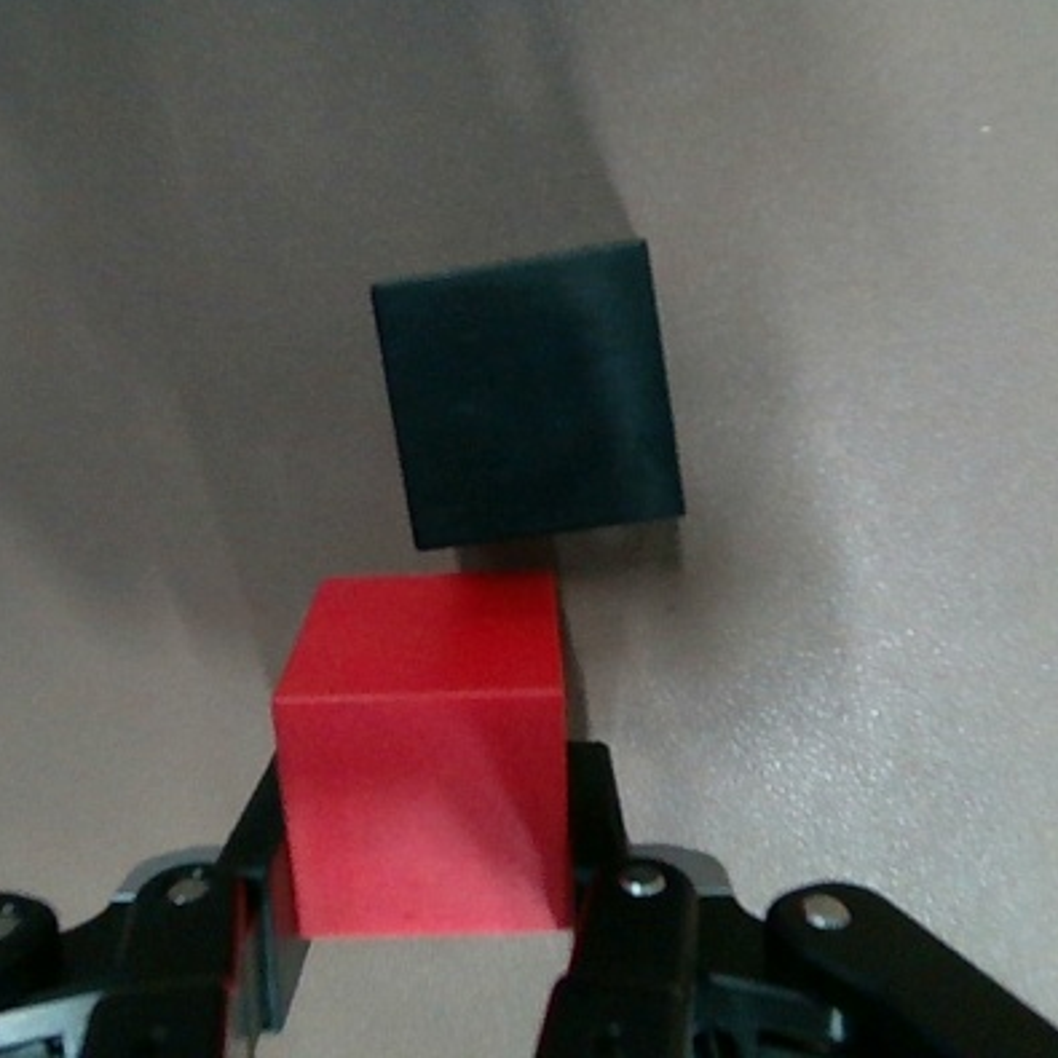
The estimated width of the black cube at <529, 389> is 1.4 inches.
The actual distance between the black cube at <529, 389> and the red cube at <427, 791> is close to 2.1 inches.
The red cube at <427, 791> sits 5.1 inches from the camera.
